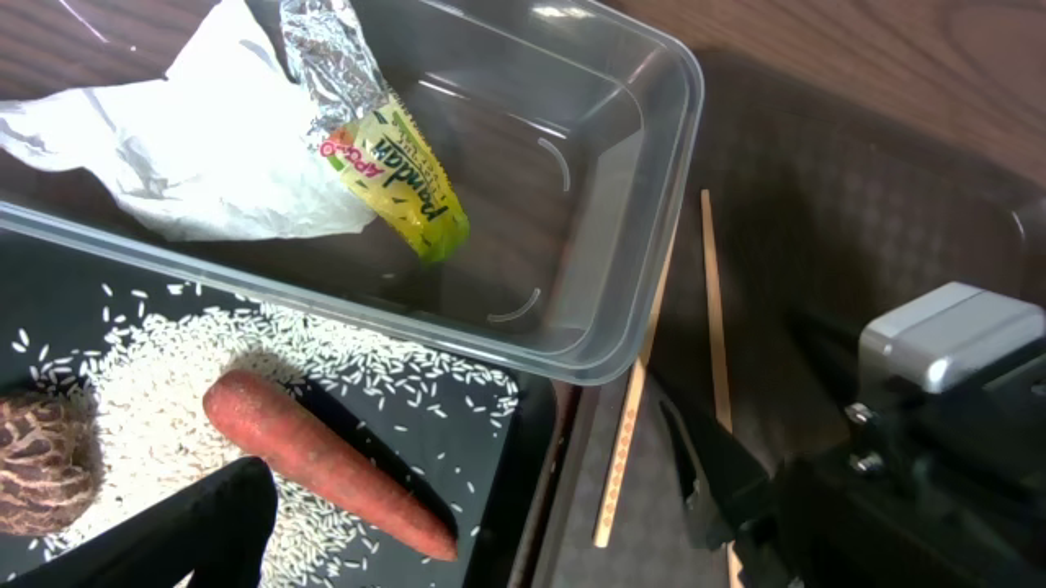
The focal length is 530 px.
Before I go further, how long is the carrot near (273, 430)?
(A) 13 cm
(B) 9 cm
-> A
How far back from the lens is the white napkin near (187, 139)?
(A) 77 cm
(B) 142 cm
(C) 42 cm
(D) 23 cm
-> D
